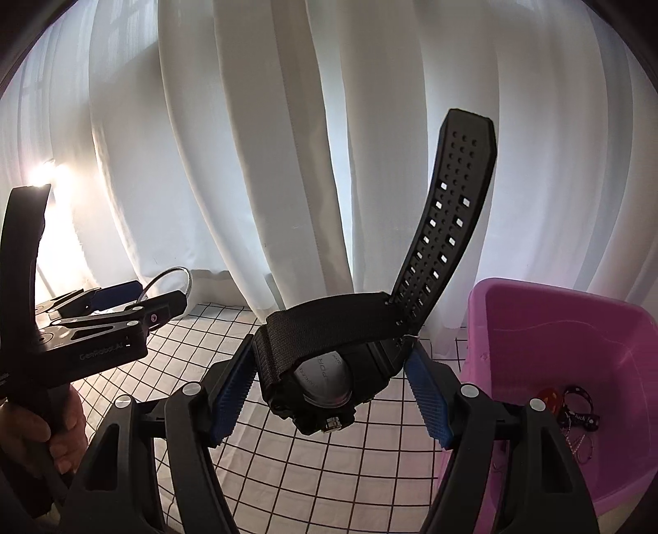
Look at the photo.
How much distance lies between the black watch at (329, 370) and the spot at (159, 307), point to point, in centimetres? roughly 12.4 cm
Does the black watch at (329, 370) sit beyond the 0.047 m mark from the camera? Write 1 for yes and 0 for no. 1
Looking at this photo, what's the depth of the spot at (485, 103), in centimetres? Estimated at 16.5 cm.
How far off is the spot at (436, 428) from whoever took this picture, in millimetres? 70 mm.
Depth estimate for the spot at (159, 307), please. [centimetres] Approximately 14.5 cm.
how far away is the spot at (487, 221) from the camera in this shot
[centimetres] 23.9 cm.
